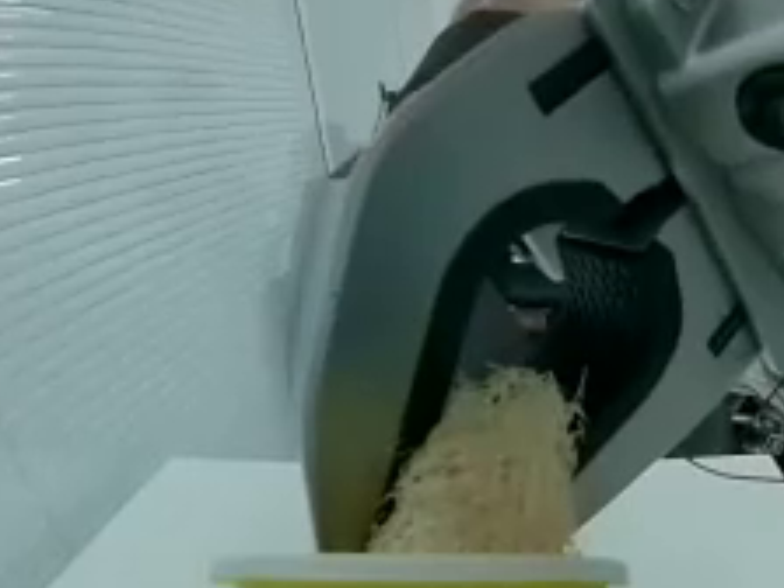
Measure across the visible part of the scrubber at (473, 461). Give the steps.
True size ≈ 3.5 cm
Edges: (406, 457), (577, 469)
Size in the image = sqrt((577 - 406)^2 + (469 - 457)^2) = 171 px
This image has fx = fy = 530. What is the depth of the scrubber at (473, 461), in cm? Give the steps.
Depth = focal length * true size / size in the image = 530 * 3.5 / 171 = 10.8 cm
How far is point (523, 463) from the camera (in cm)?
10.3
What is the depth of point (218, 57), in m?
0.745
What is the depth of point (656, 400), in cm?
11.7
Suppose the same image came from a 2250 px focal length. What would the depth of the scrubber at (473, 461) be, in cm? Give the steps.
Depth = focal length * true size / size in the image = 2250 * 3.5 / 171 = 46.1 cm
